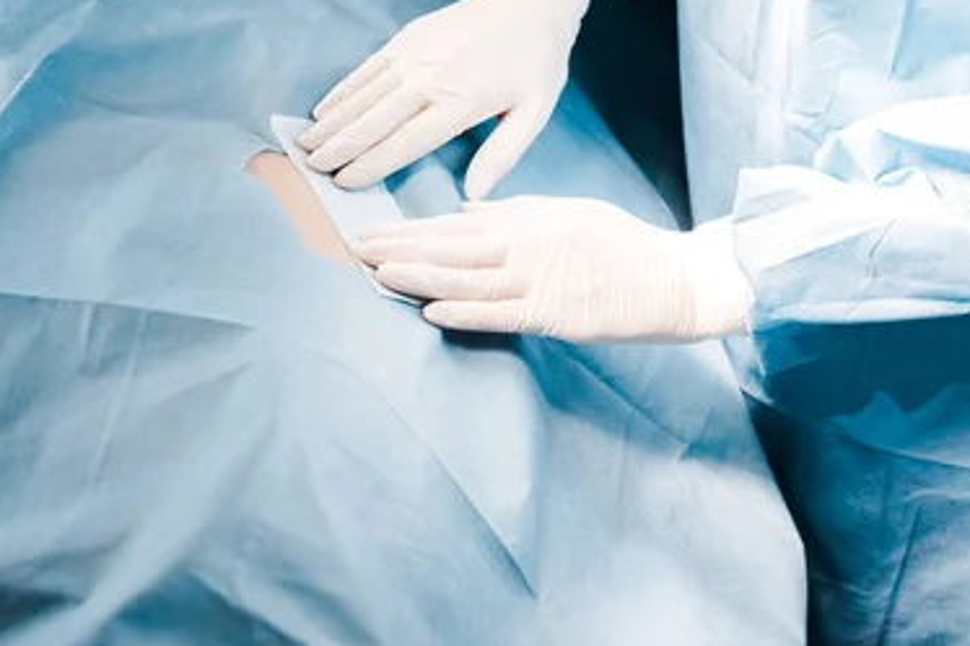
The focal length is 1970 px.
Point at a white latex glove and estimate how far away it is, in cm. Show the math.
Position in the image: (564, 271)
Opposite edges: (356, 250), (750, 291)
Size in pixels = √((750 - 356)² + (291 - 250)²) = 396 px
True size ≈ 21.5 cm
Distance from the camera = focal length × true size / size in pixels = 1970 × 21.5 / 396 = 107.0 cm
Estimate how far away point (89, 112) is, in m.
1.123
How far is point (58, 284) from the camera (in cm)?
101.0
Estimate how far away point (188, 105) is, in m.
1.149
